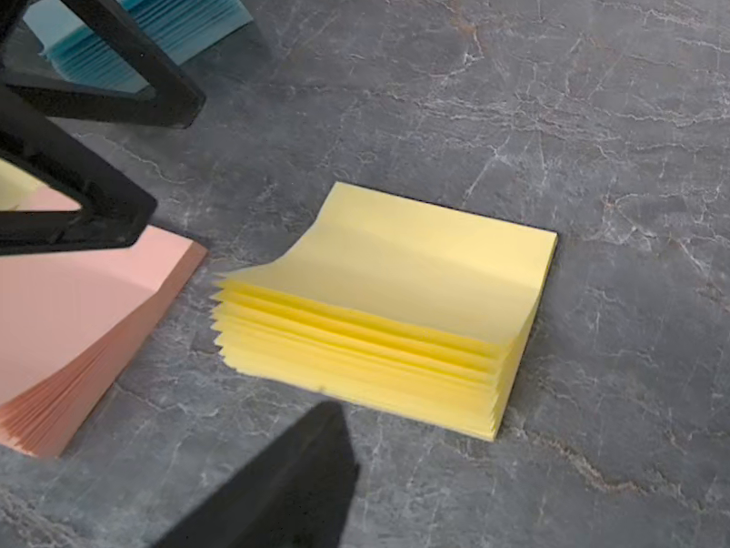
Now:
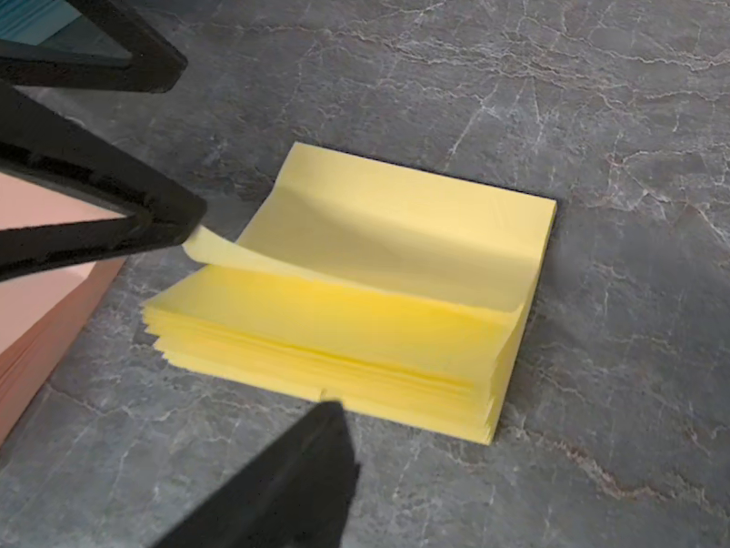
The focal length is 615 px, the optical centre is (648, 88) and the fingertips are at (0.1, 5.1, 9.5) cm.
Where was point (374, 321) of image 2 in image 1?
[394, 334]
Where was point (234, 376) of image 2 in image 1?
[276, 378]
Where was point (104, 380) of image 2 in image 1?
[163, 381]
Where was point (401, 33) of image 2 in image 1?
[428, 93]
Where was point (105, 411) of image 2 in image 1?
[164, 407]
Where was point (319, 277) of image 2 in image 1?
[347, 296]
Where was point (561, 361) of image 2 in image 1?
[557, 371]
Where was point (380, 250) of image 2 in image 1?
[402, 273]
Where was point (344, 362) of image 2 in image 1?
[369, 368]
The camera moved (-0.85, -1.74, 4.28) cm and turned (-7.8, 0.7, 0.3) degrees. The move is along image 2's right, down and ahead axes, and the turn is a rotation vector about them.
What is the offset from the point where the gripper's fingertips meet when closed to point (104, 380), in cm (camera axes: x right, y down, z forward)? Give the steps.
Same point in image 1: (163, 381)
Lens distortion: small
Corrected for the turn = (163, 381) rotated by (7.8, -0.7, -0.3) degrees = (178, 289)
Parallax in y = 289 − 380 = -91 px
Pixels from centre = 289 − 88 = 201 px
Depth = (focal length × move down − pixels from centre × move ahead) ÷ parallax = (615 × (-1.74) − 201 × 4.28) ÷ (-91) = (-1070.1 − 860.28) ÷ (-91) = -1930.38 ÷ (-91) = 21.2 cm
Right of the camera ≈ -18.9 cm
Down from the camera ≈ 9.4 cm
From the fingertips = (right, down, depth) − fingertips = (-18.9, 9.4, 21.2) − (0.1, 5.1, 9.5) = (-19.0, 4.3, 11.7) cm
Between the fingers? no
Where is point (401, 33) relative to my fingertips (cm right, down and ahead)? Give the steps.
Same point in image 1: (428, 93)
Lens distortion: small, but non-square pixels can throw off triangulation
Estimated depth ≈ 27.8 cm
Right of the camera ≈ -11.2 cm
Down from the camera ≈ -2.3 cm
From the fingertips = (right, down, depth) − fingertips = (-11.2, -2.3, 27.8) − (0.1, 5.1, 9.5) = (-11.3, -7.4, 18.3) cm
Between the fingers? no
